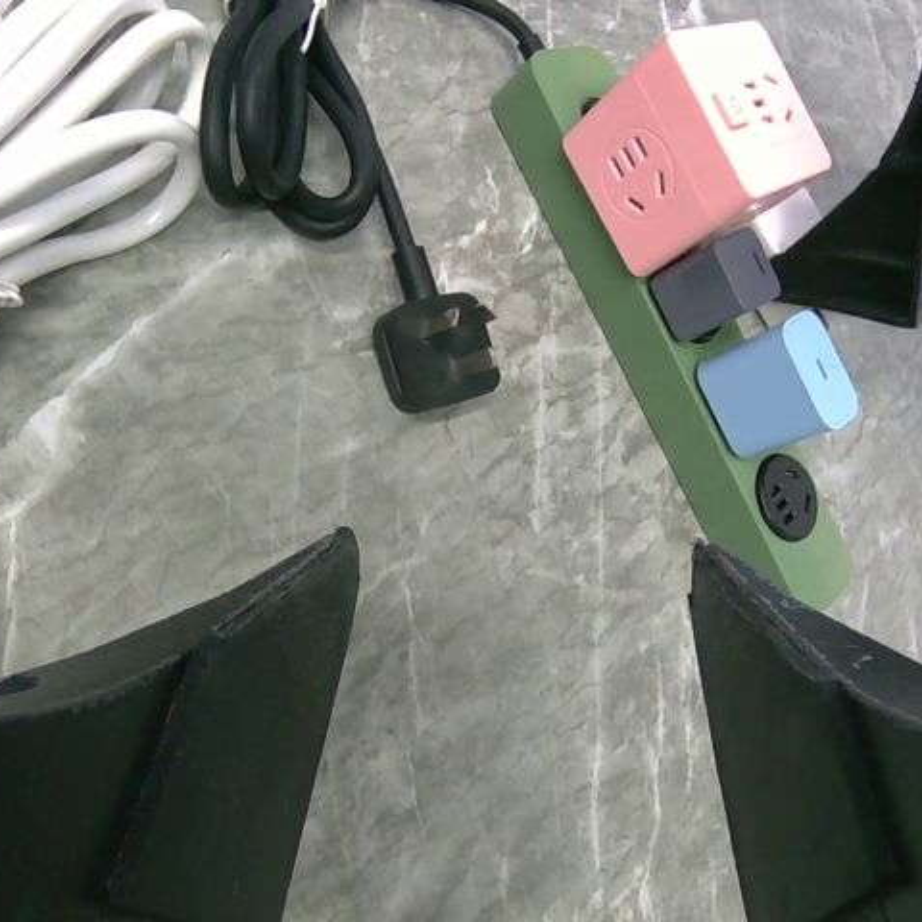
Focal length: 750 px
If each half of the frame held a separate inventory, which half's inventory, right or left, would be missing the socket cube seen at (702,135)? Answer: Left
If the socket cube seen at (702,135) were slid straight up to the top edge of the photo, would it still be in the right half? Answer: Yes
